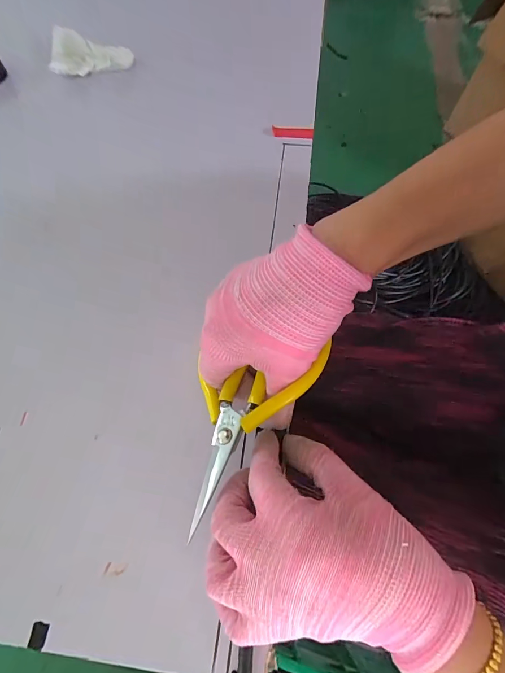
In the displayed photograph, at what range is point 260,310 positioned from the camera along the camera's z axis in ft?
0.621

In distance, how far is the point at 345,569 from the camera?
0.166 meters

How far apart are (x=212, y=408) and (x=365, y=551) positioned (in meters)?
0.119

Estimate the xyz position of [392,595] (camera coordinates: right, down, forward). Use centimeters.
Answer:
(6.9, 12.7, 16.9)

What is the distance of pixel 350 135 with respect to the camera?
5.371 ft

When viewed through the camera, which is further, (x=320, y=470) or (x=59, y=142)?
(x=59, y=142)

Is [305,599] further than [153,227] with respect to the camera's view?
No

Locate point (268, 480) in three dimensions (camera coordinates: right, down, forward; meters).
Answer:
(0.009, 0.081, 0.195)

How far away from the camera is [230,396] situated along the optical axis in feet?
0.762

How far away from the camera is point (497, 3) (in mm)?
1217

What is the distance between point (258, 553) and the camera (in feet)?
0.587

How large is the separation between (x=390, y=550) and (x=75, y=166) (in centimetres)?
50.9

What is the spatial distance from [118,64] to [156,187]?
0.151 m

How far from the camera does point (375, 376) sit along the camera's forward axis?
1.132 feet

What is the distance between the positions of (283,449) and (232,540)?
0.228 feet

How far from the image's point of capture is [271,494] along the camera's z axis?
18.7 cm

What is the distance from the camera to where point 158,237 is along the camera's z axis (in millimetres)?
487

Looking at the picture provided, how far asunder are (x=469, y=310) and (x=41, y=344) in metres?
1.132

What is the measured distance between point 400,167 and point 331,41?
29.52 inches

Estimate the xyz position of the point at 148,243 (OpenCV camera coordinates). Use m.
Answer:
(-0.147, -0.131, 0.487)
